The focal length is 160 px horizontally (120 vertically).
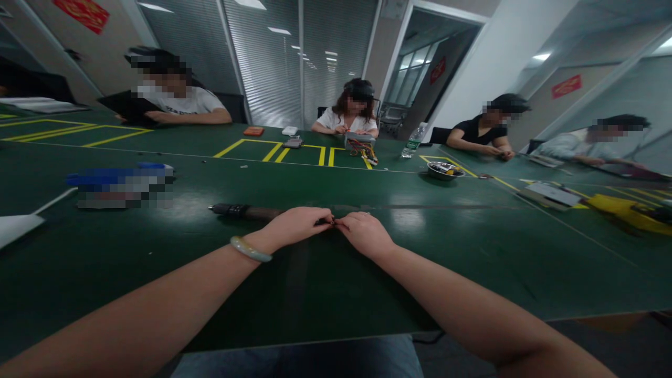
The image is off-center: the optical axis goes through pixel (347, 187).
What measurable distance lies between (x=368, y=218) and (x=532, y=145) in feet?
8.38

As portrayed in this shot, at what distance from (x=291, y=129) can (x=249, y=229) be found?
0.85 metres

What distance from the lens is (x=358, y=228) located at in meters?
0.29

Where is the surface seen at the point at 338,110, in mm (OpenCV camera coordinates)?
(-62, -715, 1129)

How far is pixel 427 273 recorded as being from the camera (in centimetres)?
24.8

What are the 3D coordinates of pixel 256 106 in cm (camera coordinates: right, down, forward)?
(-142.4, -169.4, 253.6)

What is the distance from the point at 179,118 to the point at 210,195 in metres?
0.81

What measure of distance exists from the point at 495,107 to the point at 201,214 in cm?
174.4

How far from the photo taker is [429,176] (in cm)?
72.9

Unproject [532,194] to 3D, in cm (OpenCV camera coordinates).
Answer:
(73.7, 3.4, 64.6)

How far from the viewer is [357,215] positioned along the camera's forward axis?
12.81 inches

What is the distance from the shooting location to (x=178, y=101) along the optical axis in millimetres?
1009

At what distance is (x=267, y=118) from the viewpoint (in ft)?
8.90

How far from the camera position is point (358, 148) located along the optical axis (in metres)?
0.80

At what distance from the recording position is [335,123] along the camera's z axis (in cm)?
122.2

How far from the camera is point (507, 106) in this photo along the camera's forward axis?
104.0 centimetres
